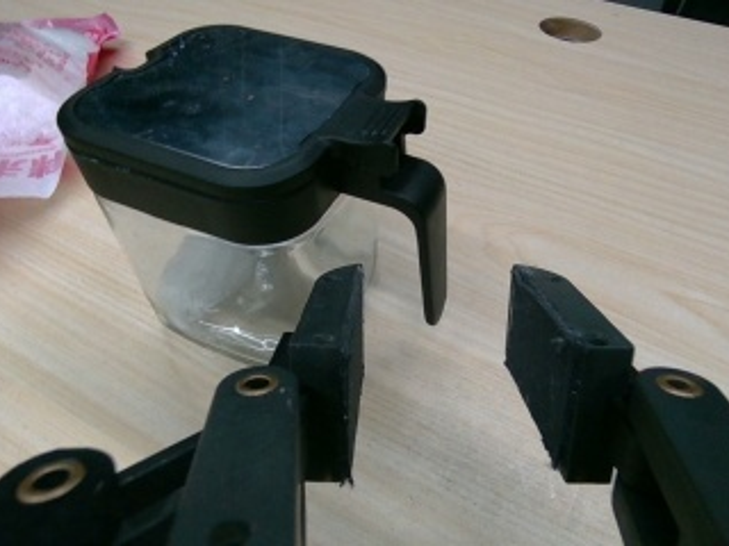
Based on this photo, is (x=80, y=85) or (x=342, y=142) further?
(x=80, y=85)

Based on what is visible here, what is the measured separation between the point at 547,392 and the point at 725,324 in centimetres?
16.3

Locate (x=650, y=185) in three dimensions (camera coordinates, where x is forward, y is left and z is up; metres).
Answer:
(0.254, -0.152, 0.047)

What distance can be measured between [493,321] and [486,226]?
0.184 feet

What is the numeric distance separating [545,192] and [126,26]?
1.085 ft

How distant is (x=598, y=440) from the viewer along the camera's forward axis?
0.073 metres

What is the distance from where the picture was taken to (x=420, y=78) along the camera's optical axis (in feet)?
1.078

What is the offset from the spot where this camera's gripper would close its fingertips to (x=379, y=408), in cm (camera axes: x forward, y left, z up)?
(5.8, 1.0, -4.0)

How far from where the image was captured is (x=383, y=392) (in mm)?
174

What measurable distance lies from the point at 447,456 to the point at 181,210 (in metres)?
0.109

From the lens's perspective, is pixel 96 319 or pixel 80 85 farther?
pixel 80 85

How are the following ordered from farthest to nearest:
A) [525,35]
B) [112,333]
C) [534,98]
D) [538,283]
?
[525,35]
[534,98]
[112,333]
[538,283]

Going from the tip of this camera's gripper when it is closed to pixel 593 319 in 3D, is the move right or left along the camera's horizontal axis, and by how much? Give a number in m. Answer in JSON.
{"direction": "right", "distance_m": 0.021}

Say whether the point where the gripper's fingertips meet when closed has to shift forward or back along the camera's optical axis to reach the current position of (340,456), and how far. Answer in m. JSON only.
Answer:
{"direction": "back", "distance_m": 0.036}

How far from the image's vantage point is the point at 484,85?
32.4cm

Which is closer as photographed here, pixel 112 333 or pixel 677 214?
pixel 112 333

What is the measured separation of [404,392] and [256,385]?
0.359ft

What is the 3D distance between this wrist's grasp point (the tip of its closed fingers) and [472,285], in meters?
0.100

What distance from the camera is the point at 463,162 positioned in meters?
0.265

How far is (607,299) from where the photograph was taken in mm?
202

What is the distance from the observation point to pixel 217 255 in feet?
0.471

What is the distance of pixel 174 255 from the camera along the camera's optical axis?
15.1 centimetres

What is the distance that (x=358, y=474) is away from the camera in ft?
0.509

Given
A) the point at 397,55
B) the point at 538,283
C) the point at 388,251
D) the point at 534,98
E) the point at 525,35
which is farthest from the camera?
the point at 525,35

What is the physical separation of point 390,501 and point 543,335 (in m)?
0.092

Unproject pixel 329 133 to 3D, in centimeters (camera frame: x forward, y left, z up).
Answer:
(12.7, 0.9, 3.6)

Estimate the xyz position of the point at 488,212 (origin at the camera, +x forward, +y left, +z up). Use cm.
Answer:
(23.8, -6.1, 2.9)
